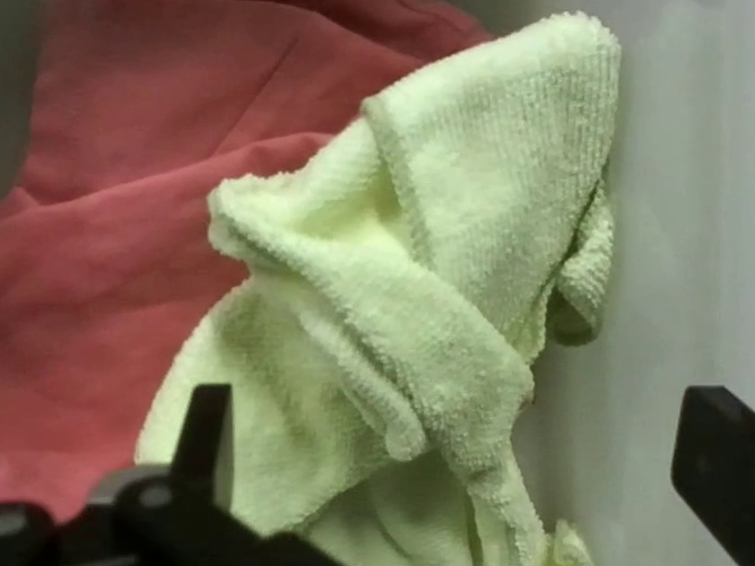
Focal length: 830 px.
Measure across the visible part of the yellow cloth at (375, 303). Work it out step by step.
True size ≈ 11.3 cm
Edge pixels: (223, 297), (601, 314)
Apparent size = √((601 - 223)² + (314 - 297)²) = 378 px
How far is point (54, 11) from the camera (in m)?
0.25
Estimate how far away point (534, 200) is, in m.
0.22
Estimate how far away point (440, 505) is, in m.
0.29
